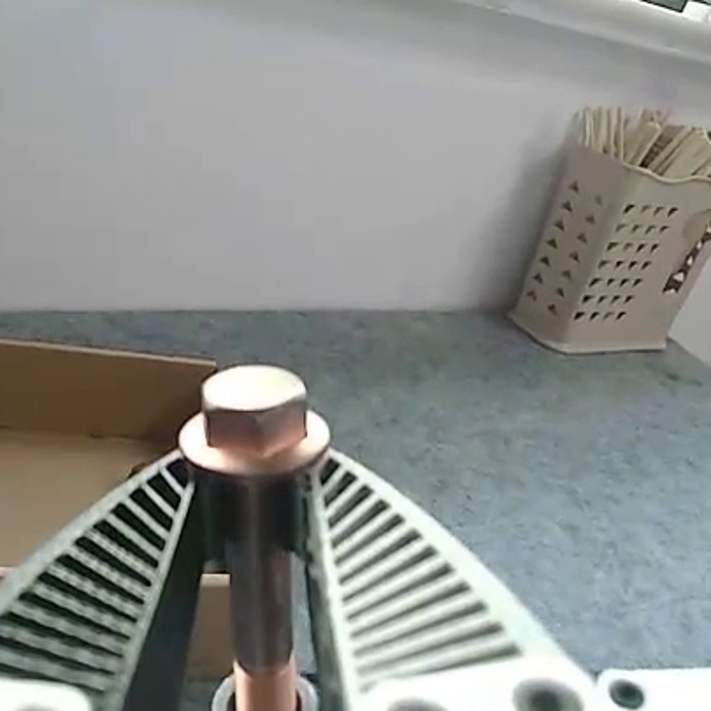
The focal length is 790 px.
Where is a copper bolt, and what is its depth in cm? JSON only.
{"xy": [253, 571], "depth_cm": 12.5}
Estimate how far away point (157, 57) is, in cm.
46.3
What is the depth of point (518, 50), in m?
0.568
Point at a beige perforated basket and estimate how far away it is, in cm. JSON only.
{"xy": [632, 229], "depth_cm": 61.1}
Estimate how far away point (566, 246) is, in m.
0.636
